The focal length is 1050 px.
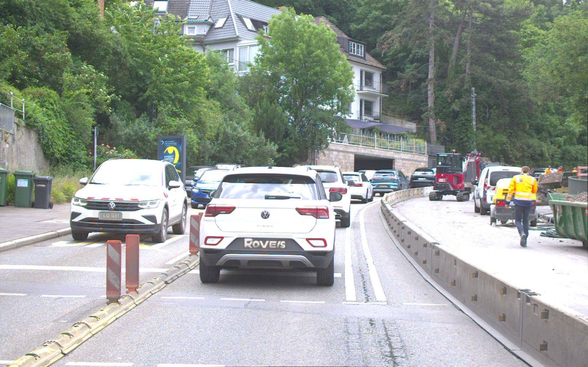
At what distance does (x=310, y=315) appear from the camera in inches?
437

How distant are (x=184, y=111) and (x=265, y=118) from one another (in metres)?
16.9

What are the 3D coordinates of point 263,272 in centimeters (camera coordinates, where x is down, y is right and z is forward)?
(114, -35, 1291)

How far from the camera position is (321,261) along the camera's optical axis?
41.8ft

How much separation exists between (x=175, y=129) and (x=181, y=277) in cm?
3464

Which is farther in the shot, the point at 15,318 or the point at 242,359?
the point at 15,318

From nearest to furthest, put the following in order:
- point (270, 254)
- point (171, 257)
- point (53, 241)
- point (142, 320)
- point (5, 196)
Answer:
point (142, 320)
point (270, 254)
point (171, 257)
point (53, 241)
point (5, 196)

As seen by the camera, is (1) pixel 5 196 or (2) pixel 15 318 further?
(1) pixel 5 196

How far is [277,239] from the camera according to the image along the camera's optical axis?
41.6 feet

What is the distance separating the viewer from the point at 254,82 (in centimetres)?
7852

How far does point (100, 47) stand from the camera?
46882 millimetres

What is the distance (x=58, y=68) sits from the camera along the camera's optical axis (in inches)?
1650

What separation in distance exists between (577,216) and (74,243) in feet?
33.5

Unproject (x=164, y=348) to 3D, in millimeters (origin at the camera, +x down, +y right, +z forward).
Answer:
(1421, -1078, 8898)

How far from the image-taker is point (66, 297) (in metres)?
12.2

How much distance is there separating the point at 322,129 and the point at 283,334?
212 ft

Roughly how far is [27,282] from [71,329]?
417cm

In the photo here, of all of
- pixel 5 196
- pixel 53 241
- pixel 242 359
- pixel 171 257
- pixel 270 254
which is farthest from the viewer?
pixel 5 196

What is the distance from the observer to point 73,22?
150 feet

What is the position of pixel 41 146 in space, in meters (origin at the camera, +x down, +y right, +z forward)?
(-1.19, -9.06, 37.89)

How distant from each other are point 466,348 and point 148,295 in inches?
165

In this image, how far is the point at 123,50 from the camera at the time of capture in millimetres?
47203

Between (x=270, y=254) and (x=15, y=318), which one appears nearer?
(x=15, y=318)
